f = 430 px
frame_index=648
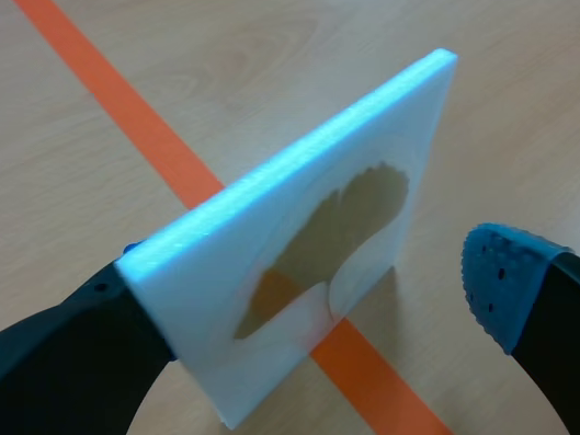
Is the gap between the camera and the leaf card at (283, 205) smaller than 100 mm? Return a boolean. True
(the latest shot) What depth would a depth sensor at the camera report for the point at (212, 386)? 111 mm
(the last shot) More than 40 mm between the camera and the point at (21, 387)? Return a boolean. True
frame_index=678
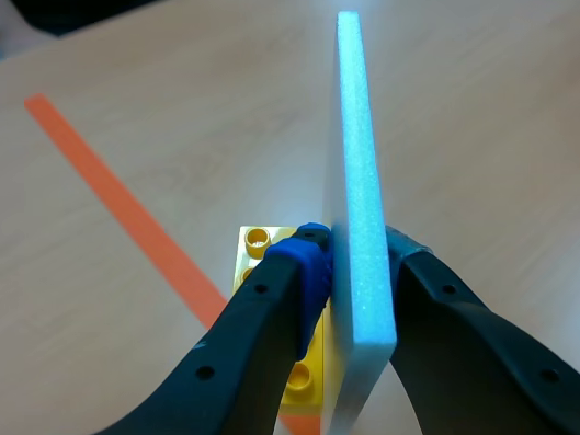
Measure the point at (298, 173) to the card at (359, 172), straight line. 218 mm
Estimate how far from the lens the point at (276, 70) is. 385 mm
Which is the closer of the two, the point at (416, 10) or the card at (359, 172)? The card at (359, 172)
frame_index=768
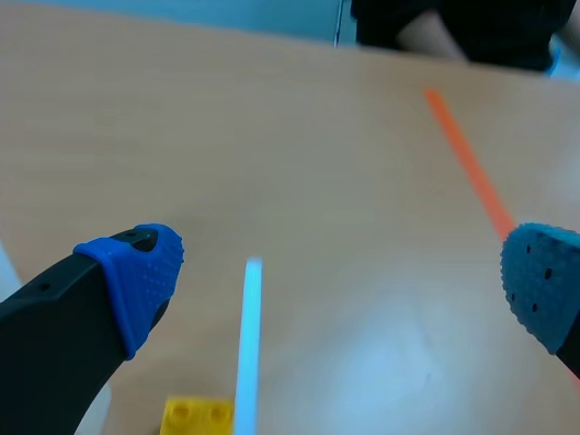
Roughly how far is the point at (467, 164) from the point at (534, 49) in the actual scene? 518 mm
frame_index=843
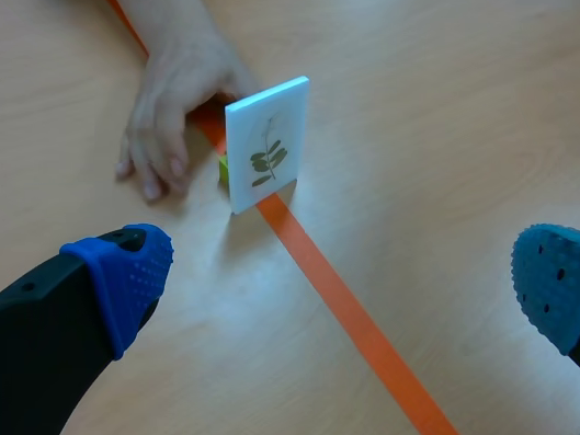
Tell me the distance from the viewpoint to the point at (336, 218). 312 mm
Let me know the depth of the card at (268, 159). 285 mm
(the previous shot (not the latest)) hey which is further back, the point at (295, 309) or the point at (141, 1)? The point at (141, 1)
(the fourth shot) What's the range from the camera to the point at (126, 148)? 314 mm
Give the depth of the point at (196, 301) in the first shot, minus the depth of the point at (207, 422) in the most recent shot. -152 mm
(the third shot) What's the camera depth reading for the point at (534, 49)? 759 mm
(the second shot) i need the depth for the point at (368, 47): 398 mm
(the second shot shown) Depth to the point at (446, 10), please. 432 mm
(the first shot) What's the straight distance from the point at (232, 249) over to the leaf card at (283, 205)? 13 mm
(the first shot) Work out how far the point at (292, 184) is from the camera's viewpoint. 80 mm
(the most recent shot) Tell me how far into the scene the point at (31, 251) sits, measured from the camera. 273 mm
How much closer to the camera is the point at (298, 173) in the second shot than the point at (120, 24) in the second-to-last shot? 195 mm
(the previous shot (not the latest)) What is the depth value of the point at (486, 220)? 345 mm
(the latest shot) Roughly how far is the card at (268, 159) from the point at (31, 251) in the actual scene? 159 mm
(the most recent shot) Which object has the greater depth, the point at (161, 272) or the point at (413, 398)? The point at (413, 398)
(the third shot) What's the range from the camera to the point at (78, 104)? 378 mm
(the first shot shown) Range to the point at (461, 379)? 145 mm
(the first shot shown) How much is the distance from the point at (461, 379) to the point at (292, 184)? 108 mm
